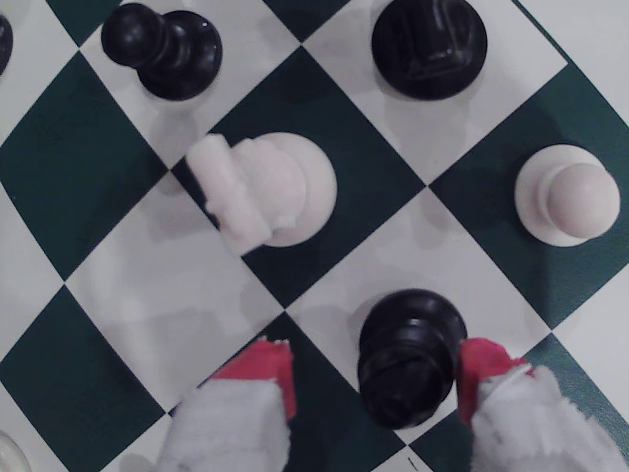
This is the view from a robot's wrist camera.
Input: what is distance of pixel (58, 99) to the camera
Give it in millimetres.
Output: 147 millimetres.
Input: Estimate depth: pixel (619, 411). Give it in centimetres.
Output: 13 centimetres.
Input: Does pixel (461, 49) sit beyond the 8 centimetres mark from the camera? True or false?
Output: True.
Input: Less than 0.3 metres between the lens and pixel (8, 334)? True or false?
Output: True.
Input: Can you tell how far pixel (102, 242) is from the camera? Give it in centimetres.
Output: 15 centimetres.
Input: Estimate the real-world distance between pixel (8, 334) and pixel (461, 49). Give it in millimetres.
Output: 124 millimetres.
